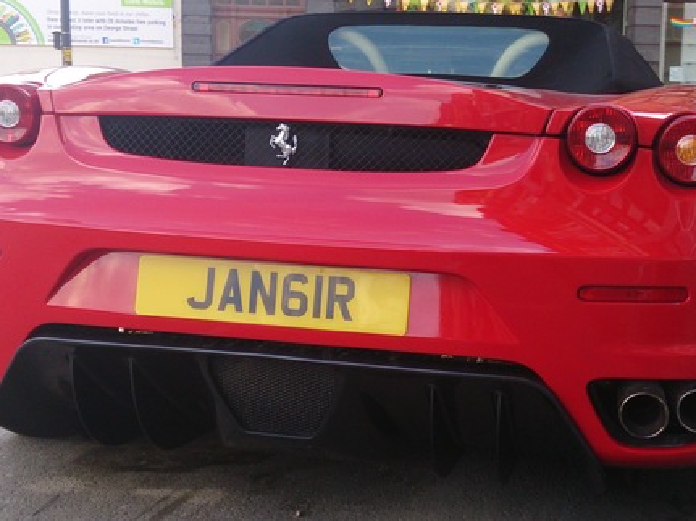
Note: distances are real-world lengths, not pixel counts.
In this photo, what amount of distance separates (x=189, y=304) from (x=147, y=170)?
0.35 m

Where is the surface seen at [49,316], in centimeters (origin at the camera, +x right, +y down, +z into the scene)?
(-68, 13, 238)

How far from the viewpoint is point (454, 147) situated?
7.42ft

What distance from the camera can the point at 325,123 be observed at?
2305 mm

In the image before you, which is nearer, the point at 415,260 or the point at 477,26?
the point at 415,260

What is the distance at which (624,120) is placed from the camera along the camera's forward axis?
85.5 inches

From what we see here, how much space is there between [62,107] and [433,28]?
151 centimetres

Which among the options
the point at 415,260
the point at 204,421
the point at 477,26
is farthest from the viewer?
the point at 477,26

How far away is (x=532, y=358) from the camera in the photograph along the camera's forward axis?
212 cm

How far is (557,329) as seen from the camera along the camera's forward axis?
2.11m

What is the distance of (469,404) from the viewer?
2.23m

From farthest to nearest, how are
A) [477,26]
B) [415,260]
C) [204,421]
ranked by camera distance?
[477,26] → [204,421] → [415,260]

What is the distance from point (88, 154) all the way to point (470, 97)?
2.99 ft

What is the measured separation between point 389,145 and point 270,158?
0.28 m

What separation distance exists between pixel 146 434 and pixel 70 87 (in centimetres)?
88

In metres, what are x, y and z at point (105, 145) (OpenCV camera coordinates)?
(-0.57, -0.27, 2.46)

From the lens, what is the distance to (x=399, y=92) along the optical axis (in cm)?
228

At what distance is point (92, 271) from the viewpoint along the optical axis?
2.35 m

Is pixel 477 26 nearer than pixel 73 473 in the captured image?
No

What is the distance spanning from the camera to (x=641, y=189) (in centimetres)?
214

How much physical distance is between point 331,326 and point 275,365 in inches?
6.5

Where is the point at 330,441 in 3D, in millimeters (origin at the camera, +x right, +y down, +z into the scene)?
(-40, 413, 2353)

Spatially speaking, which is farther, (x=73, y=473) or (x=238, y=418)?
(x=73, y=473)
